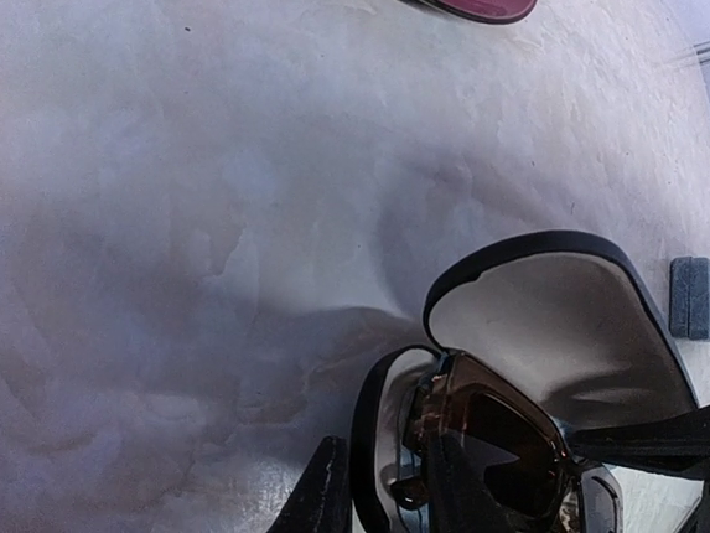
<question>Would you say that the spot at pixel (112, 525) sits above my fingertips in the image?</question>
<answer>no</answer>
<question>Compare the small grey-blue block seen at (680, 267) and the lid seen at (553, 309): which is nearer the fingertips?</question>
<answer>the lid</answer>
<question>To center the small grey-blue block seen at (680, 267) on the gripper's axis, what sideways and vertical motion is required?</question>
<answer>right: 240 mm, down: 65 mm</answer>
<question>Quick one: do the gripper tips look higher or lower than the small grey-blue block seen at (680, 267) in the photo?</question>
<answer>lower</answer>
